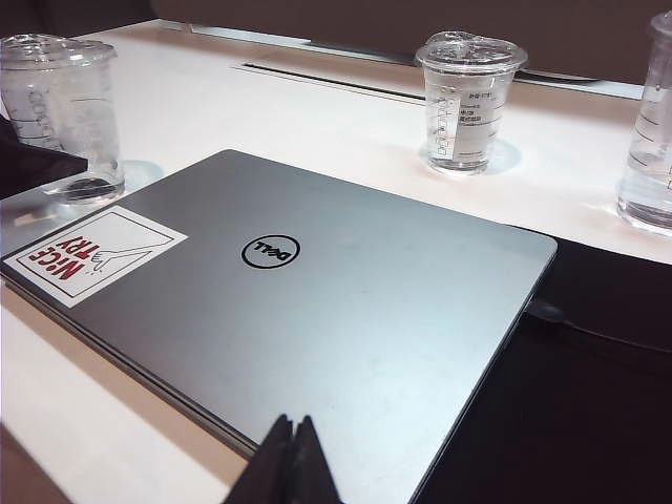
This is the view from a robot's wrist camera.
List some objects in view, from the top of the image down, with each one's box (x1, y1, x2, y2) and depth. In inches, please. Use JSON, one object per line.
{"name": "clear plastic cup", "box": [416, 32, 527, 174], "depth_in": 15.8}
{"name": "clear plastic cup", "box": [0, 35, 124, 203], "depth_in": 14.3}
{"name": "silver Dell laptop", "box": [1, 150, 556, 504], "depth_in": 11.7}
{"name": "black cable", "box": [526, 300, 672, 355], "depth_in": 11.2}

